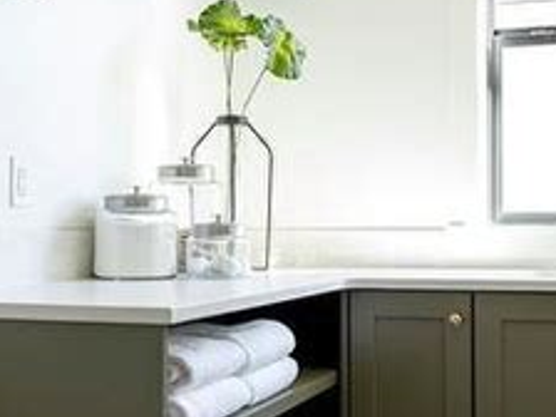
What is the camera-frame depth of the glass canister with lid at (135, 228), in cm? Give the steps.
Edge pixels: (135, 187), (135, 280)
Physical size parallel to the image plane: about 22.3 cm
Size in the image = 280 - 187 = 93 px
Focal length: about 900 px
Distance from the camera = focal length * physical size / size in the image = 900 * 22.3 / 93 = 215.8 cm
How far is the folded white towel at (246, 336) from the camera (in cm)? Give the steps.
Edge pixels: (198, 334), (287, 325)
Physical size parallel to the image plane: about 19.6 cm
Size in the image = sqrt((287 - 198)^2 + (334 - 325)^2) = 89 px
Distance from the camera = focal length * physical size / size in the image = 900 * 19.6 / 89 = 198.2 cm
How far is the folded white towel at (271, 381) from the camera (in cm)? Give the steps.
Edge pixels: (248, 391), (298, 367)
Physical size parallel to the image plane: about 12.0 cm
Size in the image = sqrt((298 - 248)^2 + (391 - 367)^2) = 55 px
Distance from the camera = focal length * physical size / size in the image = 900 * 12.0 / 55 = 196.4 cm
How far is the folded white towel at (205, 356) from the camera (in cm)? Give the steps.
Edge pixels: (165, 357), (245, 357)
Physical size parallel to the image plane: about 15.3 cm
Size in the image = 245 - 165 = 80 px
Distance from the camera = focal length * physical size / size in the image = 900 * 15.3 / 80 = 172.1 cm
